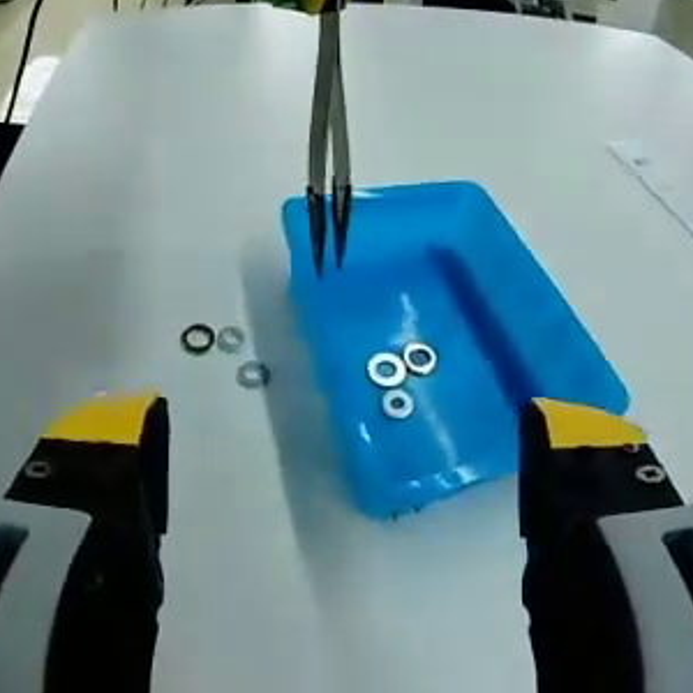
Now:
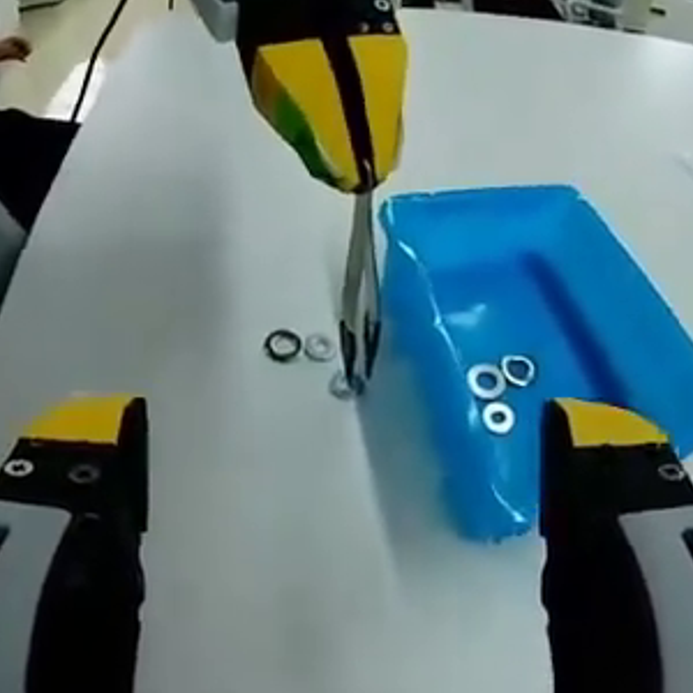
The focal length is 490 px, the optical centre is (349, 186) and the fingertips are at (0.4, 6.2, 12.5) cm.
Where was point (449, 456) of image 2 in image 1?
[349, 439]
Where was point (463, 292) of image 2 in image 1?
[368, 285]
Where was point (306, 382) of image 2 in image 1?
[218, 372]
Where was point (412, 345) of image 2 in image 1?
[317, 335]
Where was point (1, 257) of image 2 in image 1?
out of view
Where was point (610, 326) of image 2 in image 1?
[514, 317]
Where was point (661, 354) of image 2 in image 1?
[560, 343]
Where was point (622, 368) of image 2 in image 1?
[525, 357]
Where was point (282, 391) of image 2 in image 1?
[197, 381]
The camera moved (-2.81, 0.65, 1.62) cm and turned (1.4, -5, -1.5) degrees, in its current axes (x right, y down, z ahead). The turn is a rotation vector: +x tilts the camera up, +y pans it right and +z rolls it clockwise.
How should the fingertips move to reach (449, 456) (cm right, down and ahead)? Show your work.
In image 1: (349, 439)
Lens distortion: too large to triangulate
Depth by eye ~ 17.3 cm
Right of the camera ~ 4.0 cm
Down from the camera ~ 10.9 cm
From the fingertips = (right, down, depth) - fingertips = (4.0, 10.9, 17.3) - (0.4, 6.2, 12.5) = (3.6, 4.7, 4.8) cm
Between the fingers? no
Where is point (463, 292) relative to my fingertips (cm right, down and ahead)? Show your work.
In image 1: (368, 285)
Lens distortion: small
Corrected for the turn = (368, 285) rotated by (-1.4, 5, 1.5) degrees = (408, 299)
Parallax in x = 408 - 463 = -55 px
Pixels from centre = 408 - 349 = 59 px
Depth = (focal length * move right - pixels from centre * move ahead) / parallax = (490 * (-2.81) - 59 * 1.62) / (-55) = (-1376.9 - 95.58) / (-55) = -1472.48 / (-55) = 26.8 cm
Right of the camera ~ 6.4 cm
Down from the camera ~ 6.0 cm
From the fingertips = (right, down, depth) - fingertips = (6.4, 6.0, 26.8) - (0.4, 6.2, 12.5) = (6.0, -0.2, 14.3) cm
Between the fingers? no
